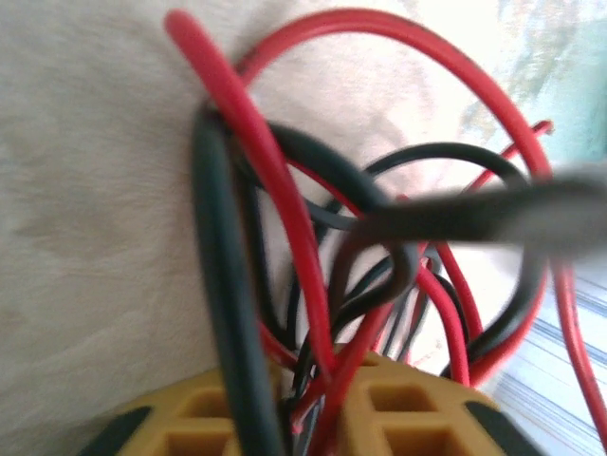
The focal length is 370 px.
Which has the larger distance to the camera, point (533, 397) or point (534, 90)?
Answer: I think point (533, 397).
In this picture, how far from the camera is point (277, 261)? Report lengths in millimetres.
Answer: 77 millimeters.
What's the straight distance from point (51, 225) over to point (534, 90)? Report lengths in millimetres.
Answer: My estimate is 171 millimeters.
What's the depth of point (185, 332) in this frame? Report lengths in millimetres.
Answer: Around 68 millimeters.
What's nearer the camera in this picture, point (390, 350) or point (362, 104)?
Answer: Pretty sure it's point (362, 104).
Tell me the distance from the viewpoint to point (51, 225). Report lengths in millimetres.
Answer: The camera is 45 millimeters from point (51, 225).
